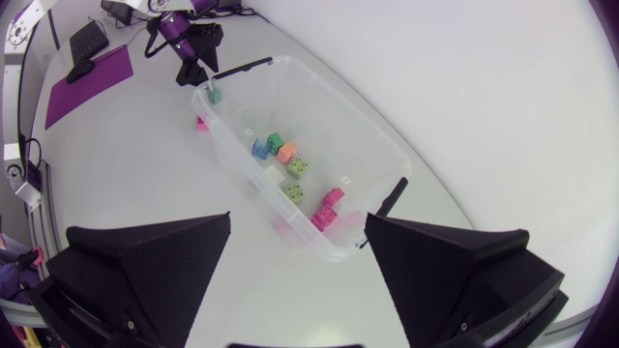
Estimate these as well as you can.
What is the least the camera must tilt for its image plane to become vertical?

roughly 57 degrees

